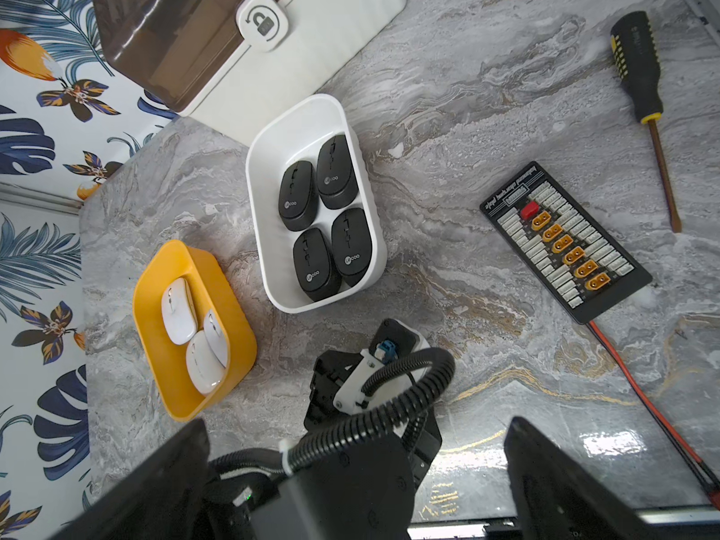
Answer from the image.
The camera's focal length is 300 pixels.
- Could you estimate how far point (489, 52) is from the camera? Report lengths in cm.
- Roughly 36.0cm.
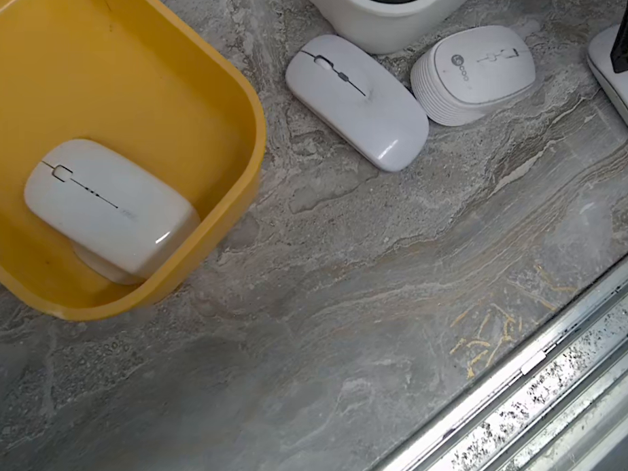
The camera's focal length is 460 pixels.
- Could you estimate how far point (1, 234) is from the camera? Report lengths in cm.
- Roughly 30.6cm.
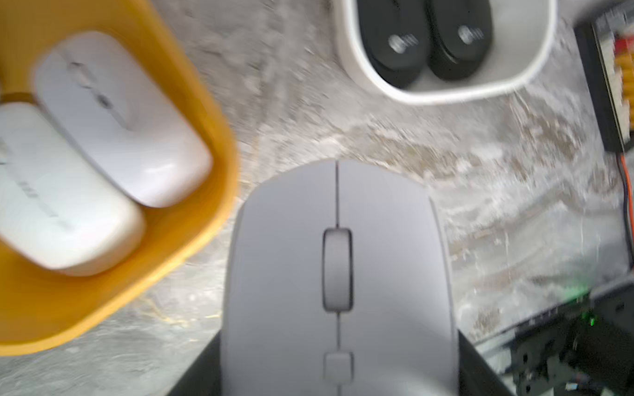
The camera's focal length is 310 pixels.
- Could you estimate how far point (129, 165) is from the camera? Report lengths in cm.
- Roughly 20.4cm.
